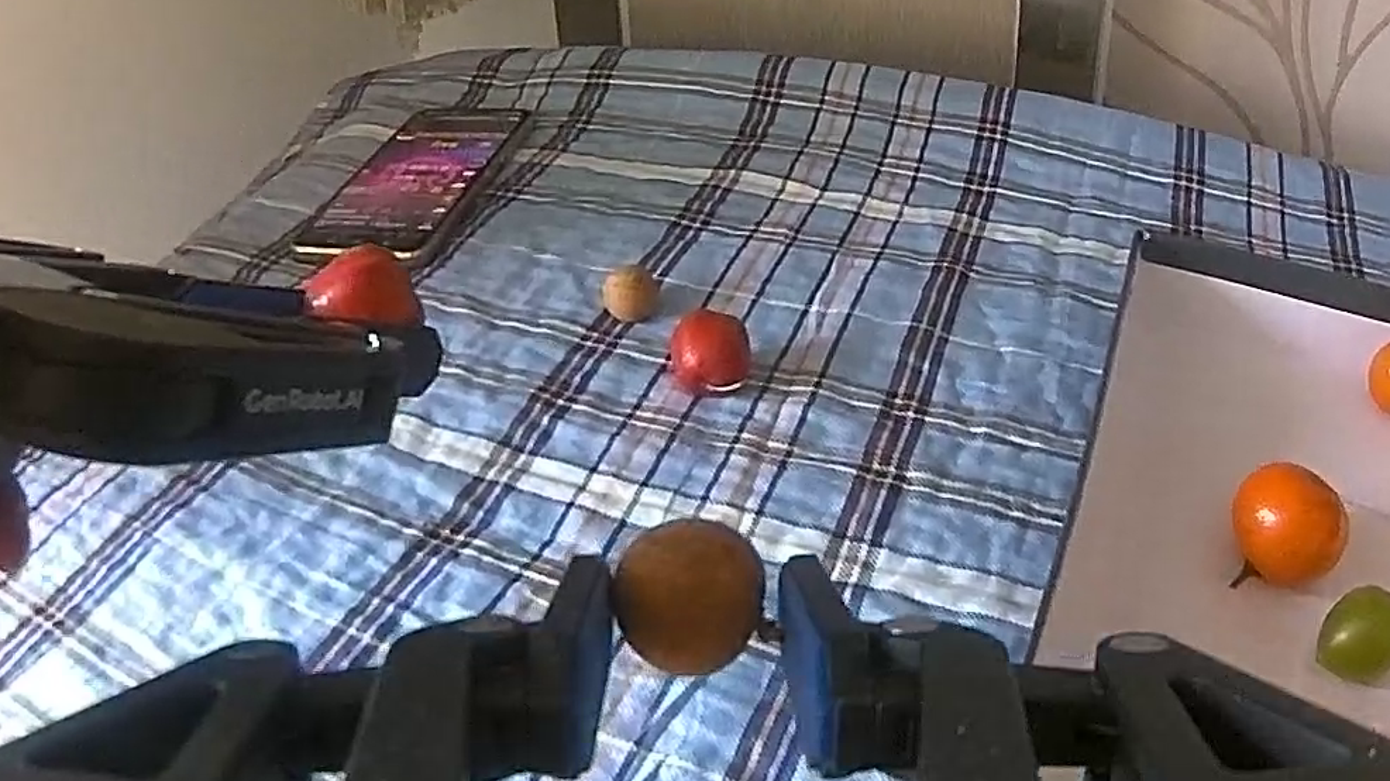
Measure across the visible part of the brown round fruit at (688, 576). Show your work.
True span ≈ 2.2 cm
Edges: (688, 519), (688, 677)
Span in the image = 677 − 519 = 158 px
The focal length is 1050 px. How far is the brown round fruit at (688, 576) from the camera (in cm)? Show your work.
Distance = focal length × true span / span in the image = 1050 × 2.2 / 158 = 14.6 cm
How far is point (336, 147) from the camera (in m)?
0.599
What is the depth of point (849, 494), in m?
0.344
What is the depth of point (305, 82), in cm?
72.4
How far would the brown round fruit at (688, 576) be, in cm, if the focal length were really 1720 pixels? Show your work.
Distance = focal length × true span / span in the image = 1720 × 2.2 / 158 = 23.9 cm
